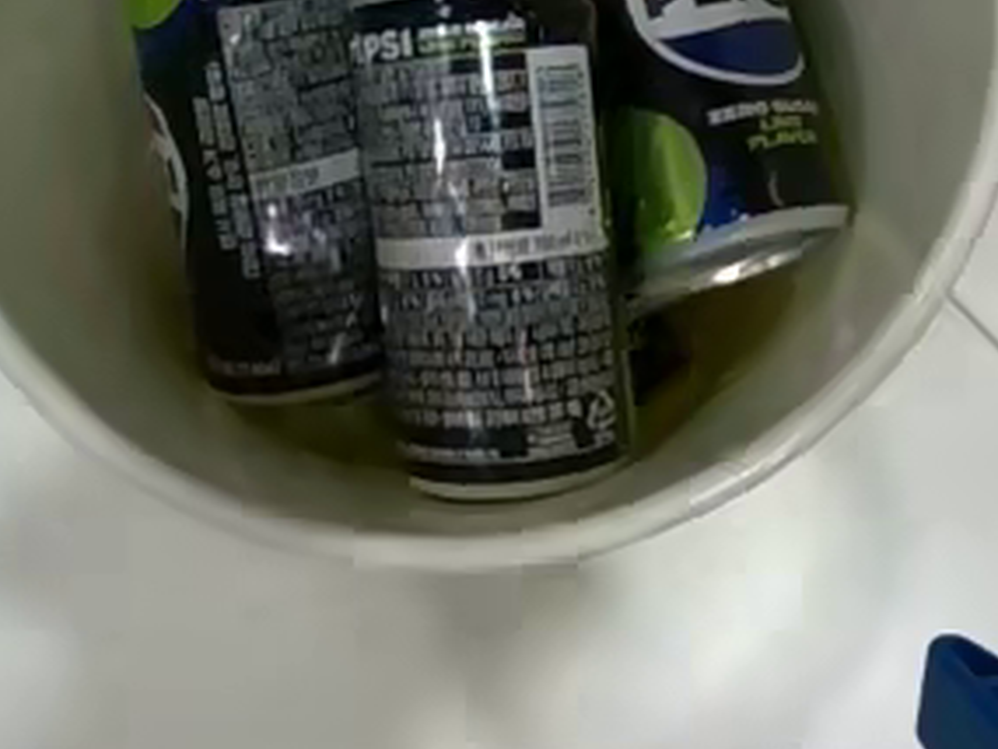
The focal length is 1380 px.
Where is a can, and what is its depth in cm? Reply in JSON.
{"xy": [495, 260], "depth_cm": 27.4}
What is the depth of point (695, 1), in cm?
29.5
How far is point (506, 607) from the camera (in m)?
0.453
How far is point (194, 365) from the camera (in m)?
0.324
